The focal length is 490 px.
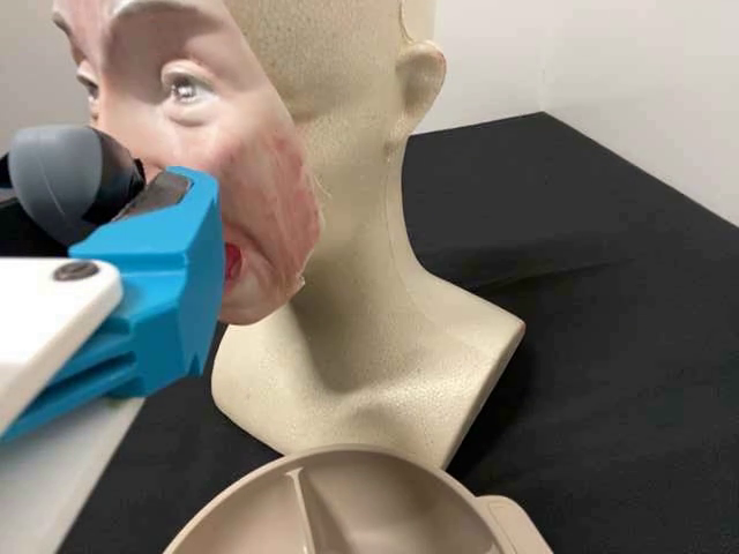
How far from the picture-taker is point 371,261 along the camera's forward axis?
0.984 ft

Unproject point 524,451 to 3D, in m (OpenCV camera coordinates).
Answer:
(0.094, 0.117, 0.320)

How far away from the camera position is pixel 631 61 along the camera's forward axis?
612mm

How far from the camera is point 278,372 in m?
0.341

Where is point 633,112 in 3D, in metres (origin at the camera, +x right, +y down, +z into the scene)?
(0.317, -0.195, 0.622)

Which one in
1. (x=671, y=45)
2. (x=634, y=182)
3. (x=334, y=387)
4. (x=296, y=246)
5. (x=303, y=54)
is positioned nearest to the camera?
(x=303, y=54)

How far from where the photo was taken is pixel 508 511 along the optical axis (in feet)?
0.806

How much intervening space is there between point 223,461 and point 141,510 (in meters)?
0.056

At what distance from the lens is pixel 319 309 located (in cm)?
31.3

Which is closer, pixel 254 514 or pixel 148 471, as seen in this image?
pixel 254 514

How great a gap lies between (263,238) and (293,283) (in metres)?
0.037

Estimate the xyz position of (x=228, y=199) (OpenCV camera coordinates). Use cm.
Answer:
(-6.3, -3.0, 20.9)

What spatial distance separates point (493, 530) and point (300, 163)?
0.189 m

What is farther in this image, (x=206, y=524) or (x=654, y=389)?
(x=654, y=389)

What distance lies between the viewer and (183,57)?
0.620 ft

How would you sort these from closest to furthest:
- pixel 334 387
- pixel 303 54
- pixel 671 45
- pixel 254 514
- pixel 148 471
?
pixel 303 54, pixel 254 514, pixel 334 387, pixel 148 471, pixel 671 45

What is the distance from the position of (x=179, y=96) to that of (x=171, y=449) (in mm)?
267

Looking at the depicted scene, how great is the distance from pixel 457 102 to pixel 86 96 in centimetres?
61.4

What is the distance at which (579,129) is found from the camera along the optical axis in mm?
760

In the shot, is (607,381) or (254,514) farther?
(607,381)

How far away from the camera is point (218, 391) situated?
374 mm

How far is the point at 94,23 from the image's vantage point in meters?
0.185

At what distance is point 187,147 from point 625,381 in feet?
1.051
